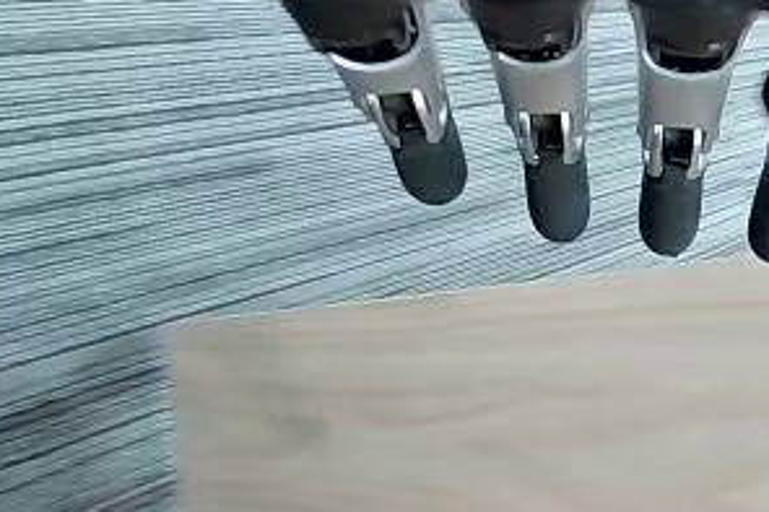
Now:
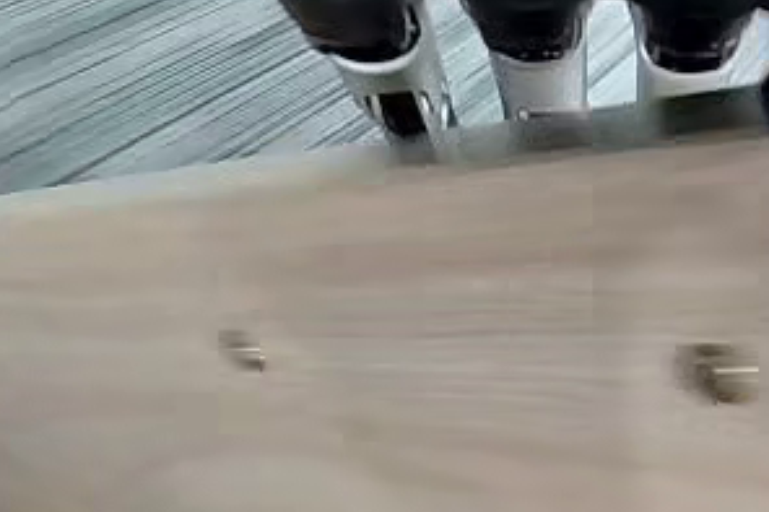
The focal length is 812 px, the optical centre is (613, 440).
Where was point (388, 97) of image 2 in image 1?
on the gripper
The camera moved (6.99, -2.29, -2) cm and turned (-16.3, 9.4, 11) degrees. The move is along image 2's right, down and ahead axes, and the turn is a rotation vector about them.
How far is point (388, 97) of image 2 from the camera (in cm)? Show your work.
Same point in image 1: it moves with the camera, so can't triangulate
Depth ≈ 13.9 cm
